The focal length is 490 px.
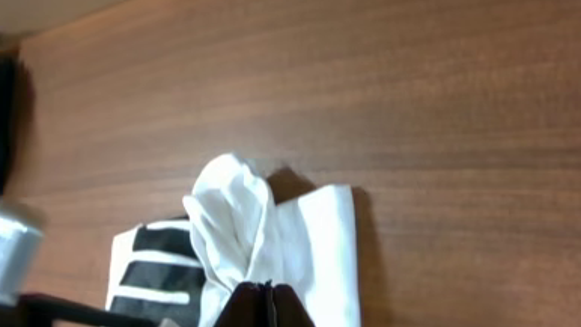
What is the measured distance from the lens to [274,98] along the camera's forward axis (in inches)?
16.54

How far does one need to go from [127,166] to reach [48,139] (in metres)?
0.165

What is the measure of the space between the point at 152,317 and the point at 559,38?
0.340m

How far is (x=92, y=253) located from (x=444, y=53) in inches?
15.14

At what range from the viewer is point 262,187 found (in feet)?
1.183

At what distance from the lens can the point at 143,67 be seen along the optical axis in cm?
52.8

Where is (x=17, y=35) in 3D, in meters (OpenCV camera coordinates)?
(-0.410, -0.191, 0.694)

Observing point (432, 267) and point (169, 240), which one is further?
point (169, 240)

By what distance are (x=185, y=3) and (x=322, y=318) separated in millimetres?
359

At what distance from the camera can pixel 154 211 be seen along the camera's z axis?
1.521ft

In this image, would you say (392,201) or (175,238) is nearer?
(392,201)

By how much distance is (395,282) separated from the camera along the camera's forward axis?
33.0 centimetres

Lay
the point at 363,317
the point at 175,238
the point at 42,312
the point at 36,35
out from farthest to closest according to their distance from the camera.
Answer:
the point at 36,35 → the point at 175,238 → the point at 363,317 → the point at 42,312

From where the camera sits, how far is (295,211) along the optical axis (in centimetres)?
36.4

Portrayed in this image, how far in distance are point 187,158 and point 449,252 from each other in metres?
0.249

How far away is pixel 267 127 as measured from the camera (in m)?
0.417

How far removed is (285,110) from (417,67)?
0.374ft

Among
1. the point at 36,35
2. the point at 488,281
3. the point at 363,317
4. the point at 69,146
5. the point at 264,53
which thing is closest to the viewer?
the point at 488,281

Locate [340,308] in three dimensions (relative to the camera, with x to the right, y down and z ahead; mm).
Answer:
(32, 94, 329)

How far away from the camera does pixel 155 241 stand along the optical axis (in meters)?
0.393

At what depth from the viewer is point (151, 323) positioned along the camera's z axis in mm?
304

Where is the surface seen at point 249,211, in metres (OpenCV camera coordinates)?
(-0.031, 0.035, 0.360)

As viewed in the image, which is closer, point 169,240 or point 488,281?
point 488,281
